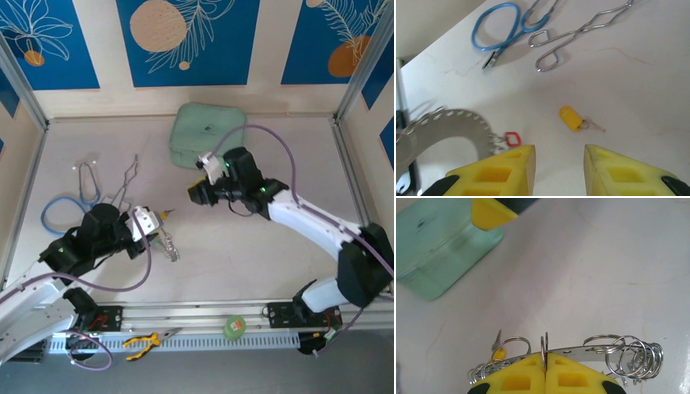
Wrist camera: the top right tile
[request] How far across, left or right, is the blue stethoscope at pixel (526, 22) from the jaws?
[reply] 7.4 cm to the left.
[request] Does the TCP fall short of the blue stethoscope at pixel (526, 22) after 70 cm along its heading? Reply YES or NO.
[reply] NO.
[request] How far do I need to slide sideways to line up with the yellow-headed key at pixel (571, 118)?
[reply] 1.8 cm to the right.
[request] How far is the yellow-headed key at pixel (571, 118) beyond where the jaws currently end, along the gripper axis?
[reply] Around 17.8 cm.
